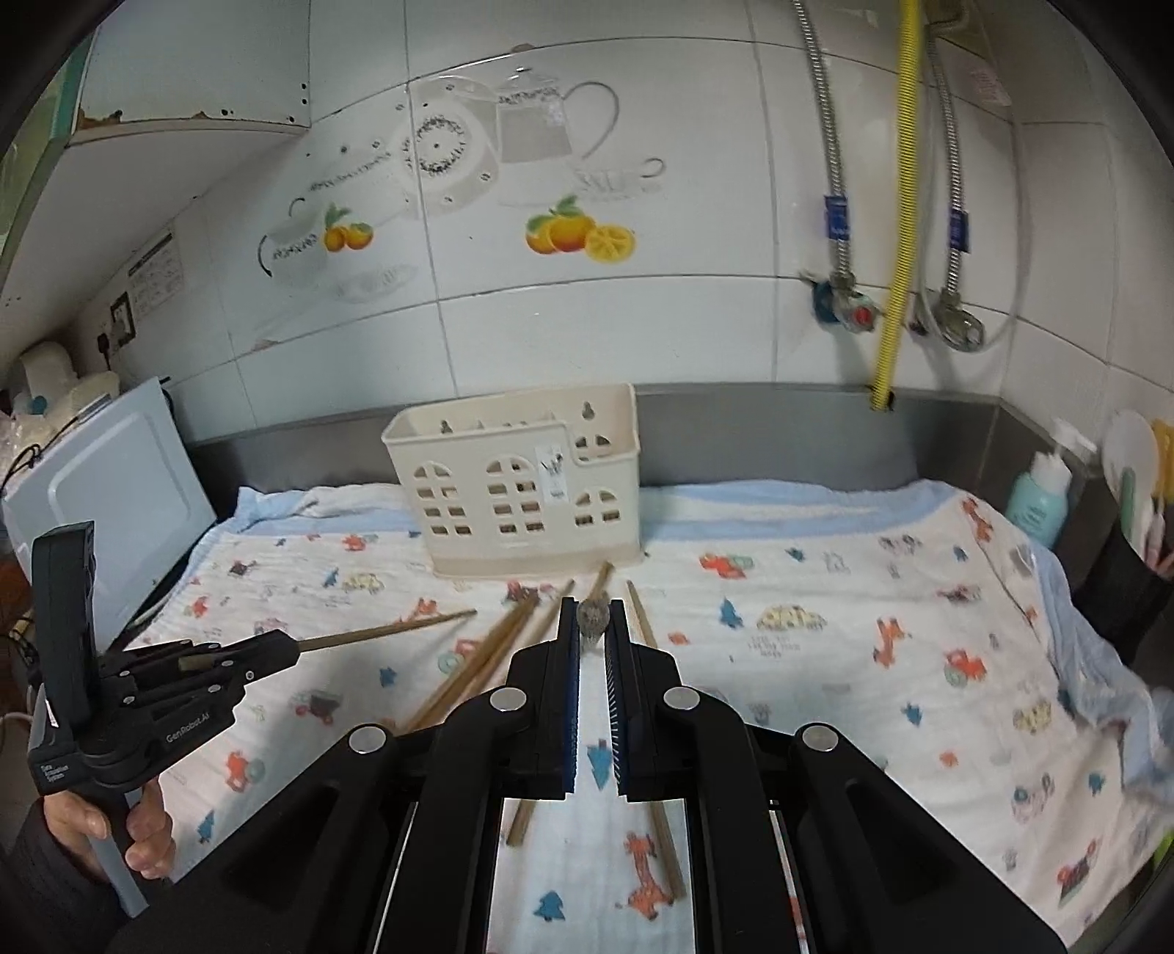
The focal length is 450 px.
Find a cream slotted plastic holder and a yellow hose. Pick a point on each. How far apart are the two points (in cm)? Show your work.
Cream slotted plastic holder: at (523, 481), depth ≈ 33.4 cm
Yellow hose: at (902, 289), depth ≈ 32.1 cm
Offset across the image ≈ 39.9 cm
Depth offset = 33.4 - 32.1 = 1.3 cm
Total distance = √(offset across the image² + depth offset²) = √(39.9² + 1.3²) = 39.9 cm
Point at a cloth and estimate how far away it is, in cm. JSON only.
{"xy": [907, 621], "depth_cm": 28.3}
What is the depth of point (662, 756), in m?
0.070
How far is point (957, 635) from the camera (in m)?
0.258
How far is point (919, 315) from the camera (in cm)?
34.0
